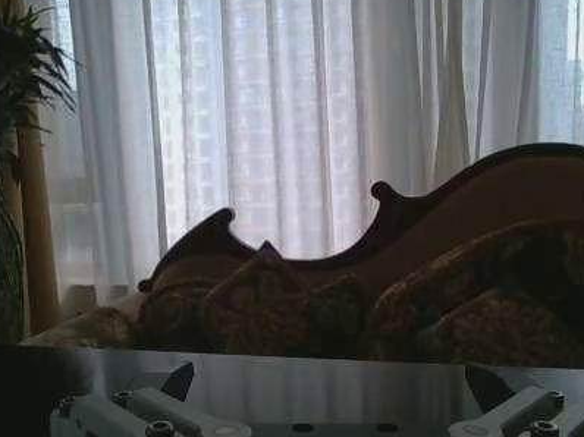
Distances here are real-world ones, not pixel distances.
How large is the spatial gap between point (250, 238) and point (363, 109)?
76.0 centimetres

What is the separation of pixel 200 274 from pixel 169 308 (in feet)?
0.743

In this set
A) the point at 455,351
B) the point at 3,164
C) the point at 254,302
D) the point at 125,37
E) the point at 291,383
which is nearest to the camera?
the point at 291,383

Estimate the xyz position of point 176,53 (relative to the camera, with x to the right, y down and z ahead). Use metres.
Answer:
(-0.516, -0.741, 2.619)

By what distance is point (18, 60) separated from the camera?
209.0 centimetres

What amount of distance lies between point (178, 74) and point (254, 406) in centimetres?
227.0

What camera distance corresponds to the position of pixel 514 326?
1.407 metres

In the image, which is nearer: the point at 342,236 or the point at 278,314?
the point at 278,314

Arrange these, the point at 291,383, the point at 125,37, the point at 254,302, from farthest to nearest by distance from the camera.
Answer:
the point at 125,37 > the point at 254,302 > the point at 291,383

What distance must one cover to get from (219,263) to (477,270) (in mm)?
862

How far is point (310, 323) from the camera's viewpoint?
1597 millimetres

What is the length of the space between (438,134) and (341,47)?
0.548 metres

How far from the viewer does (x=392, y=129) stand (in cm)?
243.3

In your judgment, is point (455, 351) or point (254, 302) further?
point (254, 302)

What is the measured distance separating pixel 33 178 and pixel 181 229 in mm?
767

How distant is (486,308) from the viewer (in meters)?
1.461

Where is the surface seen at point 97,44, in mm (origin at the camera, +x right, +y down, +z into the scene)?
(-901, -806, 2708)

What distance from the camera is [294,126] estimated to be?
2531 millimetres

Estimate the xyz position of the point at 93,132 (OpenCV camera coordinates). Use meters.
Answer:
(-0.942, -0.406, 2.758)

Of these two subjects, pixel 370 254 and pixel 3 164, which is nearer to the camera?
pixel 370 254

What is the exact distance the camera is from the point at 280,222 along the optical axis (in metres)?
2.586

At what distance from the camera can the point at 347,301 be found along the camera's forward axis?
1.728 meters

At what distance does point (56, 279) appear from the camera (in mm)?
2862
